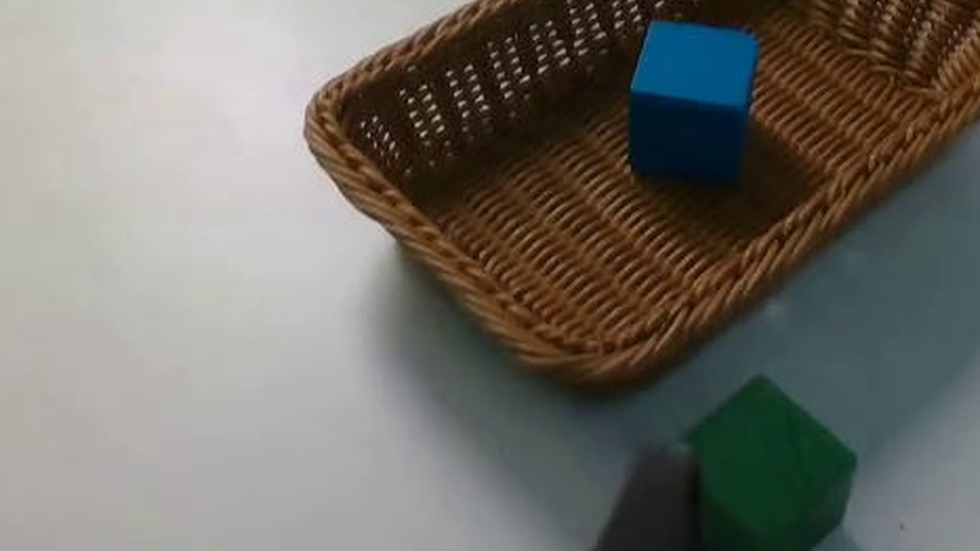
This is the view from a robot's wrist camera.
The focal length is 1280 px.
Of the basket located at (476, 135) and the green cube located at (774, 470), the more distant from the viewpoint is the basket.
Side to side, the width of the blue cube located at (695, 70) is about 2.0 in.
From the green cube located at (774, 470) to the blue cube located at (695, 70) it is 7.5 in.
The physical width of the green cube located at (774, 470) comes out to 2.3 in.
